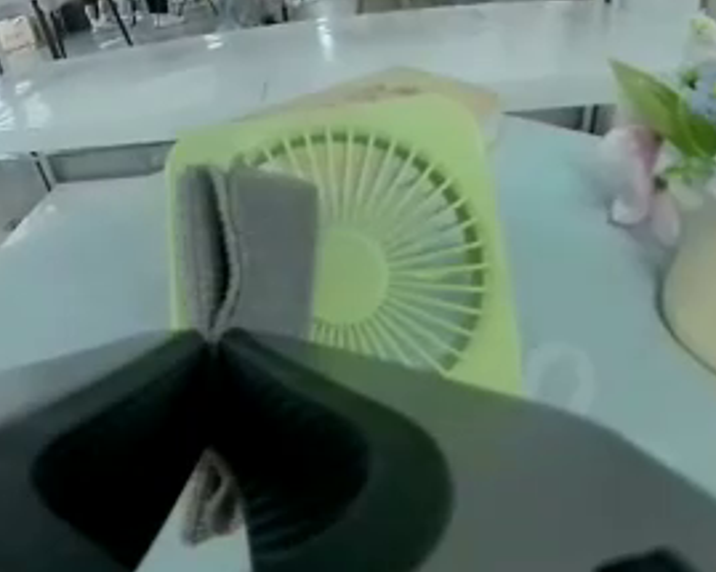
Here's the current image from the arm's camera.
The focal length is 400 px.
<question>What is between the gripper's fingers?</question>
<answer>A folded grey cloth</answer>
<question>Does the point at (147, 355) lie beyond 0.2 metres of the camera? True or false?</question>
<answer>False.</answer>
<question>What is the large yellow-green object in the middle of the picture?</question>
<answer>It is a square fan with a round grille.</answer>
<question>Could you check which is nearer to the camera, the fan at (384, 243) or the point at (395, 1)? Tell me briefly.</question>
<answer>That would be the fan at (384, 243).</answer>
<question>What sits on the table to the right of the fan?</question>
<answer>A vase with flowers</answer>
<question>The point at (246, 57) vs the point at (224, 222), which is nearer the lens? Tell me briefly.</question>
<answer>The point at (224, 222) is in front.</answer>
